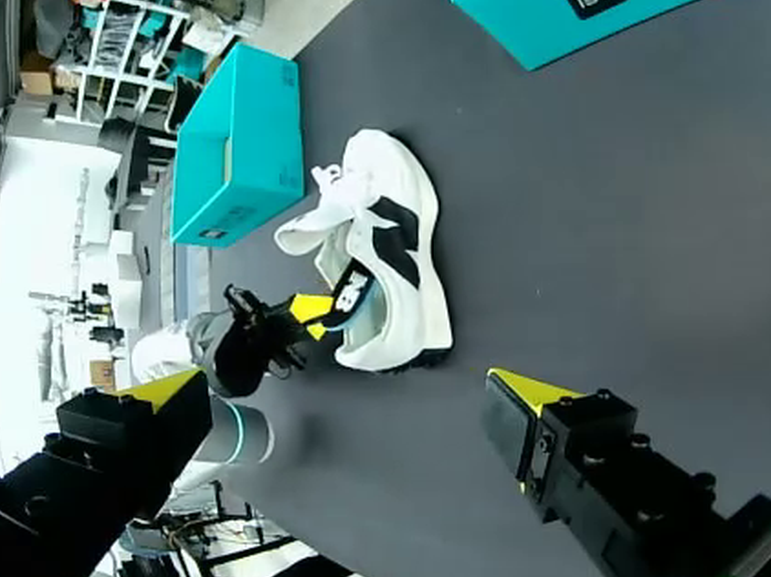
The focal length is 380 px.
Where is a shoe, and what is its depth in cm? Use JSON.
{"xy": [369, 225], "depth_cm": 39.5}
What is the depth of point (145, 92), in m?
3.886
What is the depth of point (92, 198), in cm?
380.9
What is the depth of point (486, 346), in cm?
36.4
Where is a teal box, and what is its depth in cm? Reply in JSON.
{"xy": [240, 141], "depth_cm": 58.6}
